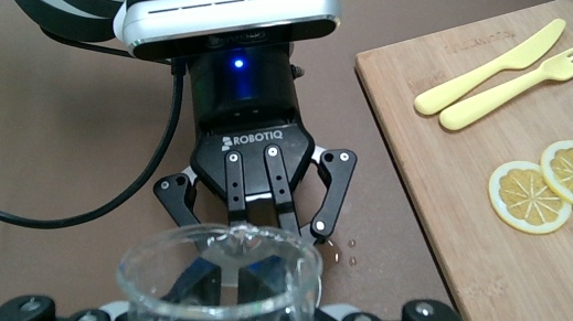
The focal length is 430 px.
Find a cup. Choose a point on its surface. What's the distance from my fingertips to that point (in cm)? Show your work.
Where the fingertips would meet: at (239, 281), depth ≈ 16.4 cm
Cup: at (224, 297), depth ≈ 13.9 cm
Ahead = object depth - fingertip depth = 13.9 - 16.4 = -2.5 cm
Right of the fingertips ≈ -0.3 cm
Down from the fingertips ≈ -0.4 cm
Distance = √(ahead² + right² + down²) = √((-2.5)² + (-0.3)² + (-0.4)²) = 2.5 cm
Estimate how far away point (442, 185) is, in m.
0.345
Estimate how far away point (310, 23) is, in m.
0.240
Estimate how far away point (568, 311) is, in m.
0.287
